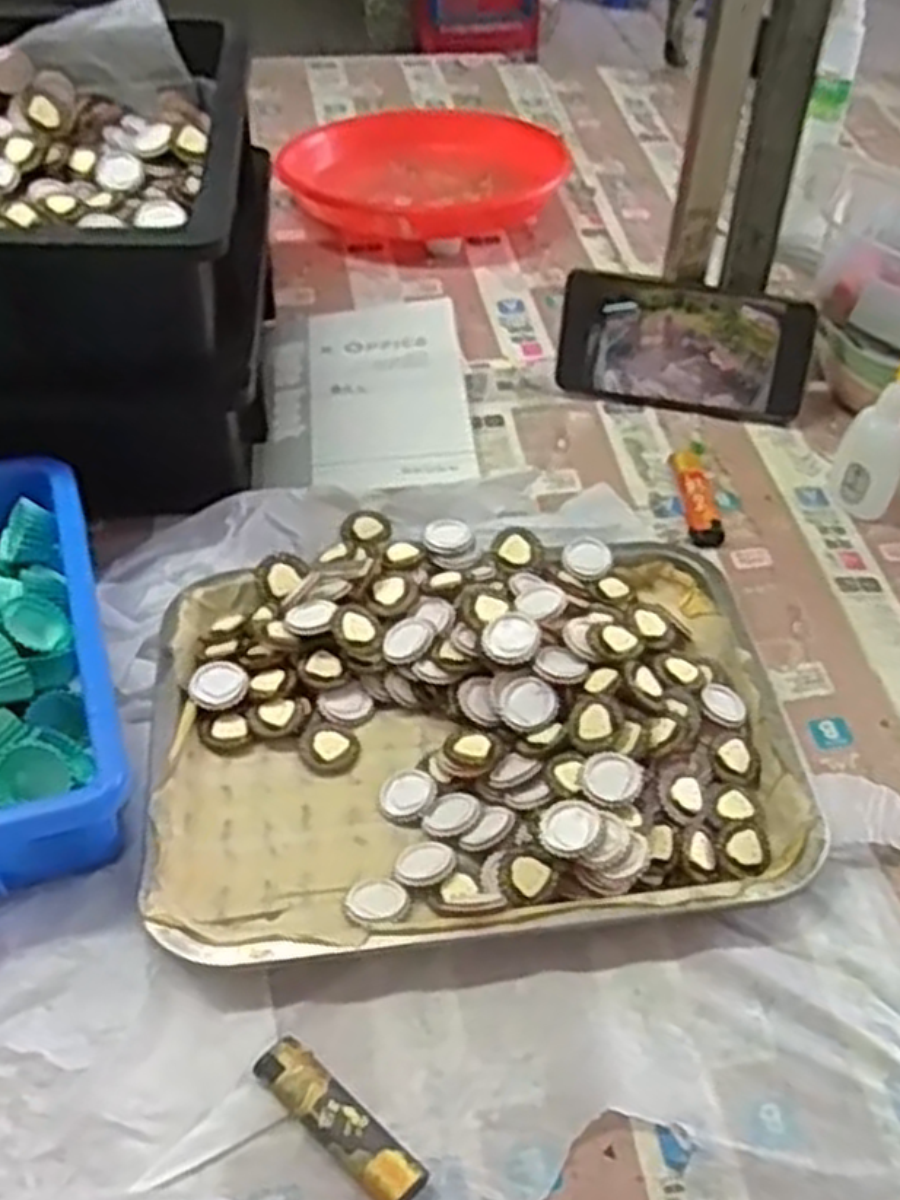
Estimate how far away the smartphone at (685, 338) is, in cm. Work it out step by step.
Edges: (560, 326), (811, 364)
Physical span across the line of sight ≈ 16.9 cm
Apparent span = √((811 - 560)² + (364 - 326)²) = 254 px
Focal length ≈ 1090 px
Depth = focal length × physical span / apparent span = 1090 × 16.9 / 254 = 72.5 cm
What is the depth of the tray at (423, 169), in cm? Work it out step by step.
Edges: (276, 179), (571, 164)
Physical span across the line of sight ≈ 24.3 cm
Apparent span = √((571 - 276)² + (179 - 164)²) = 295 px
Depth = focal length × physical span / apparent span = 1090 × 24.3 / 295 = 89.8 cm
